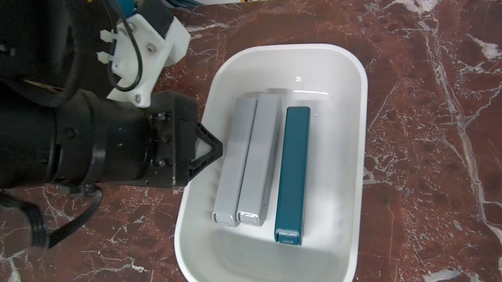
- What is the depth value of the teal bar at x=293, y=172? Answer in a sentence. If something is missing from the image, reply "skip".
- The camera is 244 mm from the teal bar at x=293, y=172.
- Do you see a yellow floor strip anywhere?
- no
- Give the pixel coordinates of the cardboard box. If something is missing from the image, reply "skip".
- skip
- Locate a white storage box and estimate the distance from the camera (millimetres). If something is missing from the image, reply "skip".
- x=359, y=147, 205 mm
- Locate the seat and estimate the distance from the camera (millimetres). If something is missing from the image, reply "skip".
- skip
